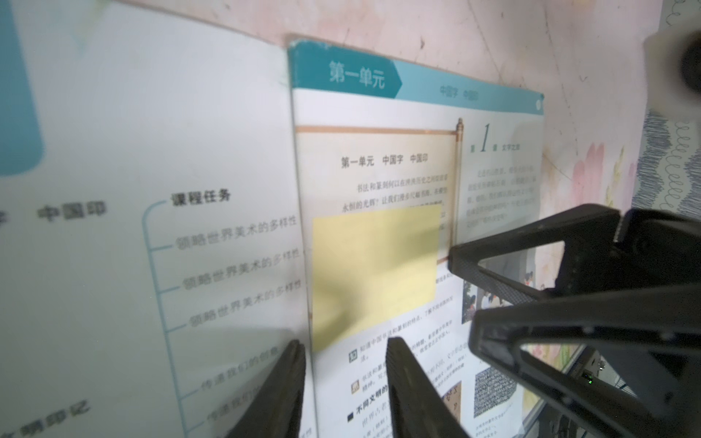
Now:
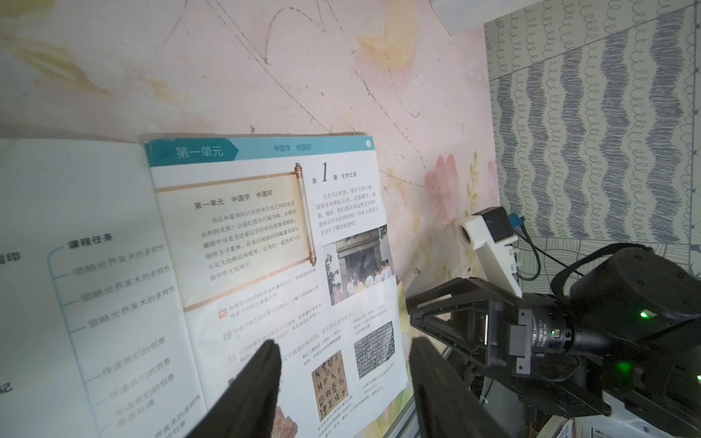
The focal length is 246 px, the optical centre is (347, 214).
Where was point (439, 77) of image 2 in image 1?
[615, 29]
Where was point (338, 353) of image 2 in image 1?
[458, 384]
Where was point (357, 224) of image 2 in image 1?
[507, 219]
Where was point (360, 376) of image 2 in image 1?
[475, 414]
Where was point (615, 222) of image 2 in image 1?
out of view
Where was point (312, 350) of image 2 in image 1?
[435, 380]
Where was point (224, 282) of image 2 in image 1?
[358, 280]
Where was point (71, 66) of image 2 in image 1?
out of view
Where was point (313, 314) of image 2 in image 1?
[442, 335]
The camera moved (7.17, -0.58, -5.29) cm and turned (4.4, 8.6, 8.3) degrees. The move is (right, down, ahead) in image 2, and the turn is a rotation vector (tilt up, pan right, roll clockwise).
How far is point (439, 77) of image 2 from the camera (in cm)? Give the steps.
Match in image 1: (615, 29)
Lens distortion: small, but non-square pixels can throw off triangulation
Estimated depth ~ 34.9 cm
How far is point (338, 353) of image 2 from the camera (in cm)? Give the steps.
Match in image 1: (458, 384)
Lens distortion: small, but non-square pixels can throw off triangulation
Estimated depth ~ 21.9 cm
